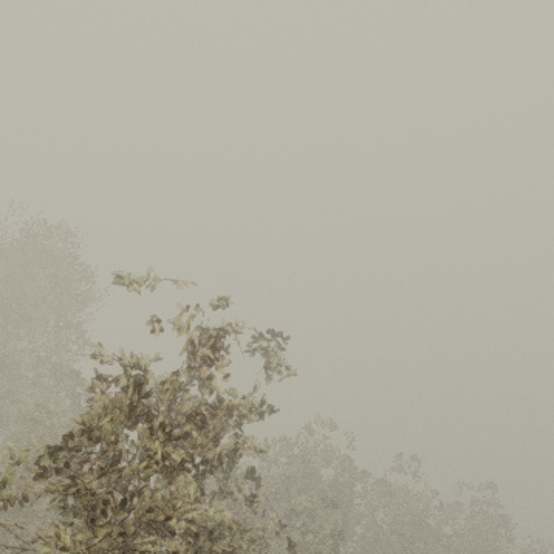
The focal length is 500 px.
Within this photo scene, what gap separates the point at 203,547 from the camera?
25.5ft

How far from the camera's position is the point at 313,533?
1658 centimetres

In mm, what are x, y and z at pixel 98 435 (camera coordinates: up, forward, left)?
(-1537, 4899, 1771)

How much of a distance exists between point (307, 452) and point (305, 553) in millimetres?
5848

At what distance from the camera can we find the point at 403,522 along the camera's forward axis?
23629 mm

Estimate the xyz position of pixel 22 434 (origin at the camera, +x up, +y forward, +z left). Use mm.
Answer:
(-5061, 16123, 8344)

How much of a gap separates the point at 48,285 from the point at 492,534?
24.3 metres

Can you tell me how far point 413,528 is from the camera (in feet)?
81.7

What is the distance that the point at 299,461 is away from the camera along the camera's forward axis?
2225 centimetres

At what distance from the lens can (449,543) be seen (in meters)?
27.3

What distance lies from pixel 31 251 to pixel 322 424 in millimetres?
14378

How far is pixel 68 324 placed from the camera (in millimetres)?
19811

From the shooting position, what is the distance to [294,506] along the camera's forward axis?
59.1ft

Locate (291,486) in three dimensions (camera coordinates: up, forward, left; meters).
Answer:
(-8.72, 21.65, -0.51)

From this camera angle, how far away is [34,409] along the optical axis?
53.8 ft
